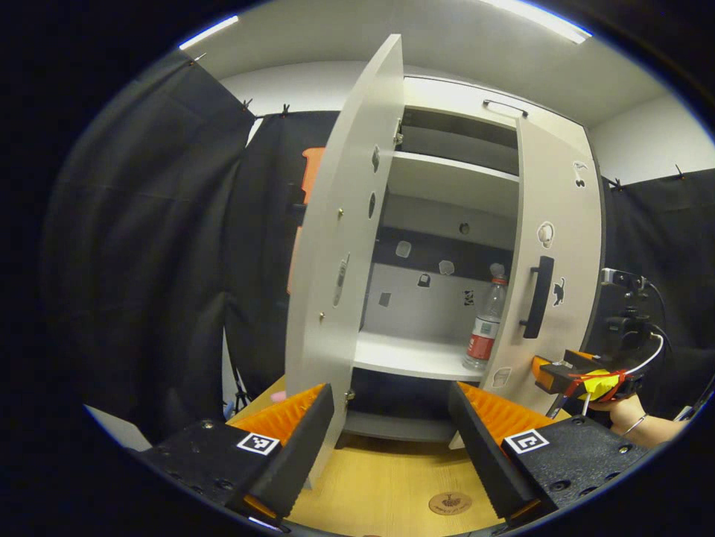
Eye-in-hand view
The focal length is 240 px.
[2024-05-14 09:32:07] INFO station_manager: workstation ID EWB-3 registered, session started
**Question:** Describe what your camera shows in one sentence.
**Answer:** Two black and orange gripper fingers face a pale cabinet with an open door, surrounded by black curtains, while another gripper and part of a person's arm appear on the right.

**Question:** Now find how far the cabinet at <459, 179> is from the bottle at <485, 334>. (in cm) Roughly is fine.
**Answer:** 38

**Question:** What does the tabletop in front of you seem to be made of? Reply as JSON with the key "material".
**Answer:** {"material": "wood"}

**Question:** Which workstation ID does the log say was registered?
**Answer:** The log says workstation ID EWB-3 was registered.

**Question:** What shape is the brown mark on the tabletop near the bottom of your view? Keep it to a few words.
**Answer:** Round or oval

